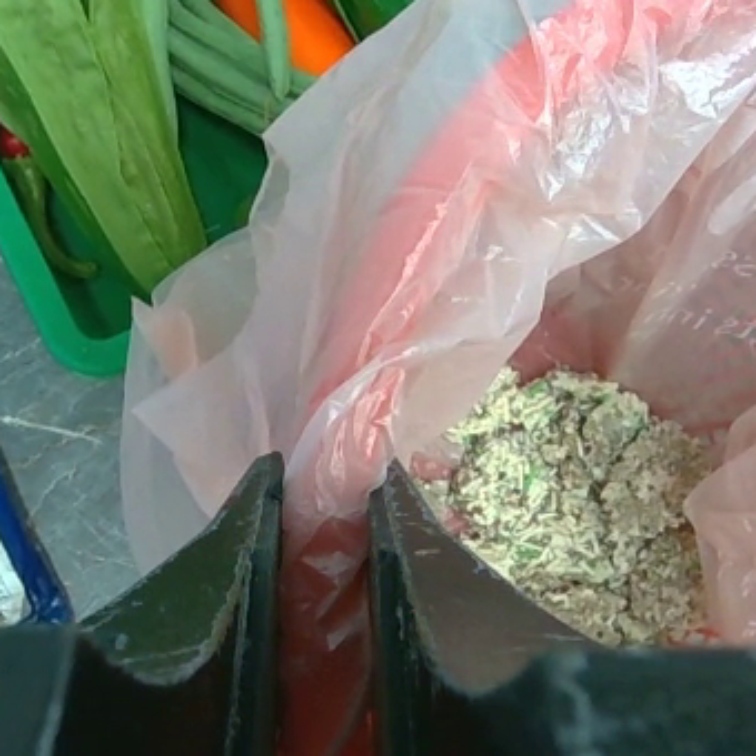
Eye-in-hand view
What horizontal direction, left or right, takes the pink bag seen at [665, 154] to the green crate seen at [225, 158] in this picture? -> Left.
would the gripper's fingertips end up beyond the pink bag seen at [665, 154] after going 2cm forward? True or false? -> False.
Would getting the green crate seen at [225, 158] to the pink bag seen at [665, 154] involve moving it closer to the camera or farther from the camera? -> Closer.
